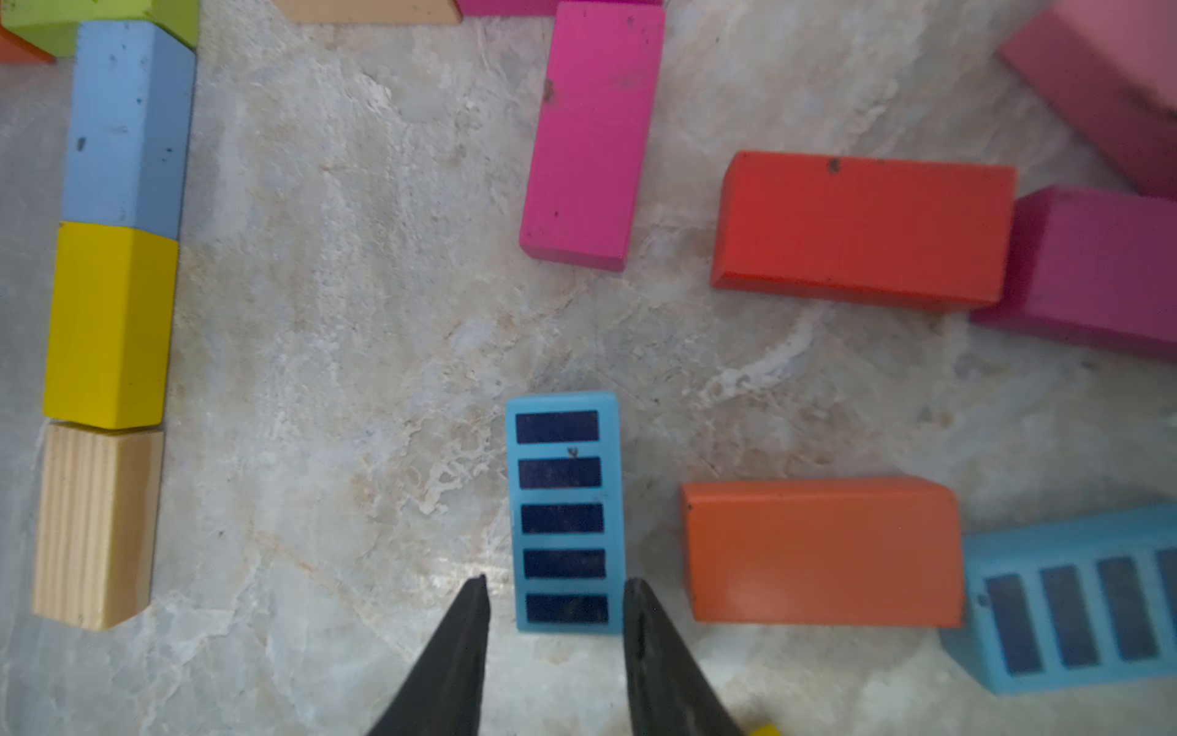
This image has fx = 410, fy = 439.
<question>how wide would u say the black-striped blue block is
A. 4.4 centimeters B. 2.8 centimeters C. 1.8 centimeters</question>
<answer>B.</answer>
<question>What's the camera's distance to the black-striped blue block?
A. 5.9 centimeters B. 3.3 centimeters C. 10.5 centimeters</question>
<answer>C.</answer>
